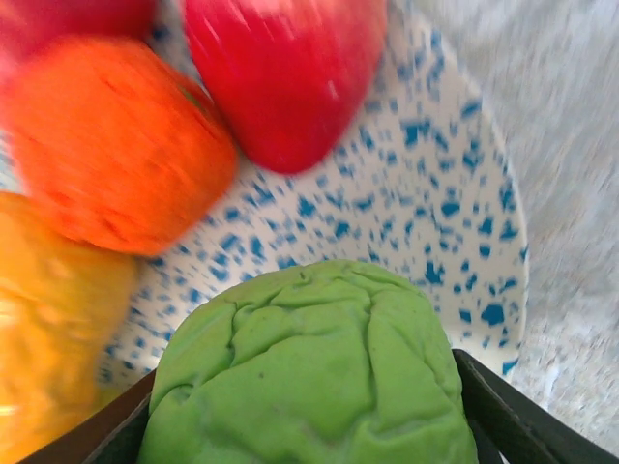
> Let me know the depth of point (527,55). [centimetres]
12.8 centimetres
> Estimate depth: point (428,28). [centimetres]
12.0 centimetres
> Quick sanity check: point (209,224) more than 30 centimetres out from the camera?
no
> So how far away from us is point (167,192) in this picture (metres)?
0.100 metres
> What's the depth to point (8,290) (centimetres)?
9.5 centimetres
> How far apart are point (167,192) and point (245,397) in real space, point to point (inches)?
2.3 inches
